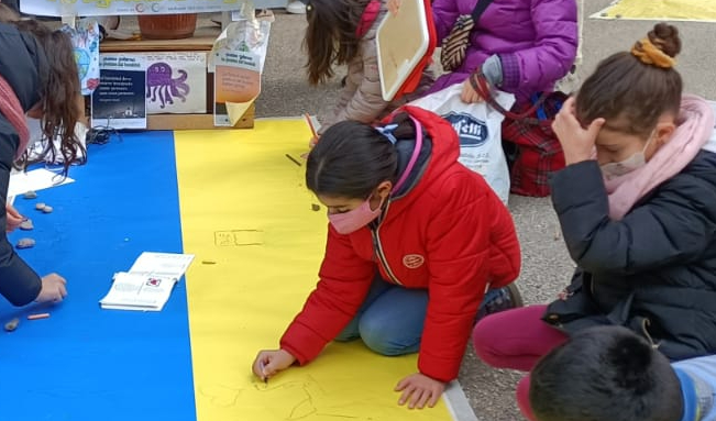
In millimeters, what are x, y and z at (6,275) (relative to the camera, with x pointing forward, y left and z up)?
(3411, 979, -180)

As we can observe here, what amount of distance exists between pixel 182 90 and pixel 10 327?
2.23 m

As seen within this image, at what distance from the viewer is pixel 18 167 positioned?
4898 mm

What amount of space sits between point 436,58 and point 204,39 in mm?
1519

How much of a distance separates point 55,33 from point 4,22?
15cm

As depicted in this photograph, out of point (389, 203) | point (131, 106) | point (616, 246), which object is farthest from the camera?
point (131, 106)

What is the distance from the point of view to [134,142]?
17.8ft

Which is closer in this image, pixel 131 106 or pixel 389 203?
pixel 389 203

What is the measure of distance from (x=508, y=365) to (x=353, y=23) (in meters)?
2.01

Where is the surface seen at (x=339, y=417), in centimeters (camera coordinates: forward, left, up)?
(306, 5, -51)

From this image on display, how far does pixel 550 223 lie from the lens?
4.42 m

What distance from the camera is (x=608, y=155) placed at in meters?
2.84

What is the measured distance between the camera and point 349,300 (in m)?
3.30

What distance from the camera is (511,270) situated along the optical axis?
331cm

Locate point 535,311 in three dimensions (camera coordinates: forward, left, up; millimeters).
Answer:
(3106, -424, -247)

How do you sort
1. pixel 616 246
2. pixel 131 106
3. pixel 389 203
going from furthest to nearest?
pixel 131 106 → pixel 389 203 → pixel 616 246

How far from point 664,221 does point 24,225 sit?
2.42 m

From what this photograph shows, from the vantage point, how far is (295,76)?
661 cm

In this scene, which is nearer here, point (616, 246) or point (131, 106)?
point (616, 246)

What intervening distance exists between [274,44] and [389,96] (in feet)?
10.3

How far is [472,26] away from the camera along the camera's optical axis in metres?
4.56

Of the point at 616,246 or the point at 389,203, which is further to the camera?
the point at 389,203

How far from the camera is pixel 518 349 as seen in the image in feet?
10.2
